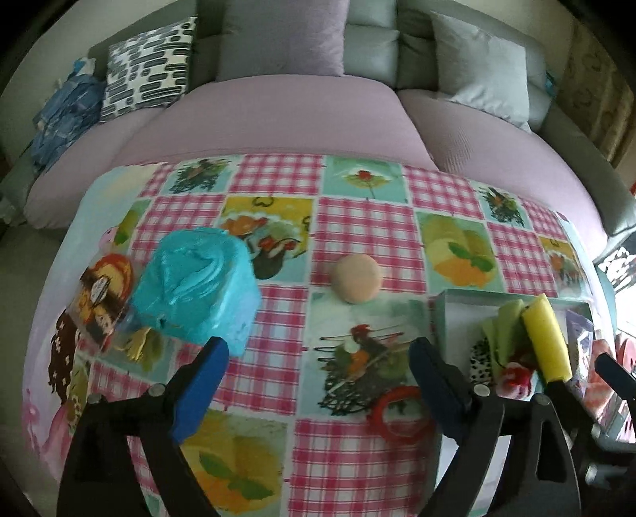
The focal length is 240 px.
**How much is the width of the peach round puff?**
0.053 meters.

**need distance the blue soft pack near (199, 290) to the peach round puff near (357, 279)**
0.139 meters.

